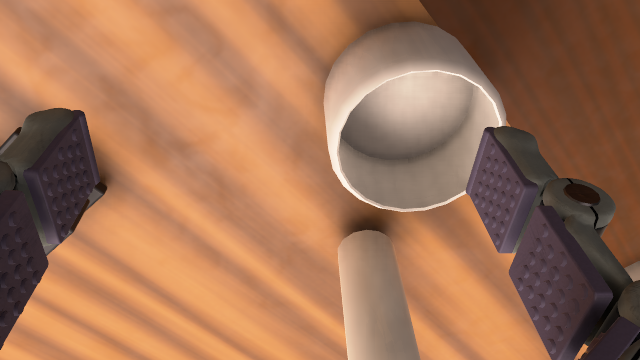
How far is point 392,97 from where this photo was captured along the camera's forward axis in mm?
295

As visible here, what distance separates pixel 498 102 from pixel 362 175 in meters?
0.089

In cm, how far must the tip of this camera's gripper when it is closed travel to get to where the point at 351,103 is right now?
10.5

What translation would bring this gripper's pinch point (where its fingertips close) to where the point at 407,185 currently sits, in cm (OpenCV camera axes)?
(6.1, 1.1, 15.8)

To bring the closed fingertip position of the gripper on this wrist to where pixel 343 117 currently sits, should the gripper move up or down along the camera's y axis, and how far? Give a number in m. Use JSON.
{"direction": "up", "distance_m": 0.022}

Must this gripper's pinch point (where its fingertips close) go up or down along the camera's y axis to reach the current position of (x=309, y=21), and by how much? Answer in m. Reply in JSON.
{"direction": "up", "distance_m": 0.078}

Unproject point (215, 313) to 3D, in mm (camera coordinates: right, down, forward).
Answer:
(-86, 109, 405)

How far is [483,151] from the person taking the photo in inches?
5.40

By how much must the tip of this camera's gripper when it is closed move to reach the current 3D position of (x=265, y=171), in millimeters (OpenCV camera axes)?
(-27, 3, 186)

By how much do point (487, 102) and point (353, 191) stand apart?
8.7 cm

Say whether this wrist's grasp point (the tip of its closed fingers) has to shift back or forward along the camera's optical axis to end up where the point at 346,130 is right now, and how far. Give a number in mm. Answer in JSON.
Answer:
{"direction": "forward", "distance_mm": 168}

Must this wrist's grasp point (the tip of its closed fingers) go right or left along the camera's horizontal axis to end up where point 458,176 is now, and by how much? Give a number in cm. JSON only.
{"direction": "right", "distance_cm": 8.8}

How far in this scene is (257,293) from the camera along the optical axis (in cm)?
39.4

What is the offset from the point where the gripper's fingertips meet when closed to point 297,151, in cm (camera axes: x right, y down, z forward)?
(-0.6, -1.0, 17.8)

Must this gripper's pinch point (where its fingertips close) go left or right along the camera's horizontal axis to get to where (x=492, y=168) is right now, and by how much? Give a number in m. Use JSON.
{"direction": "right", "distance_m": 0.054}

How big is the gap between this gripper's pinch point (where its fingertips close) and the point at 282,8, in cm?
15.1

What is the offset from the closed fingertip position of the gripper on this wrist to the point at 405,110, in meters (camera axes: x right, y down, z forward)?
(0.061, -0.034, 0.161)

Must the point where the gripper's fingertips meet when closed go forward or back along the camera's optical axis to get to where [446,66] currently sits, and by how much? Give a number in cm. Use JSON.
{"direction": "forward", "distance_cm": 8.9}

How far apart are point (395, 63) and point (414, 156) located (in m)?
0.101

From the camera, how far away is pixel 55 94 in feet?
0.945
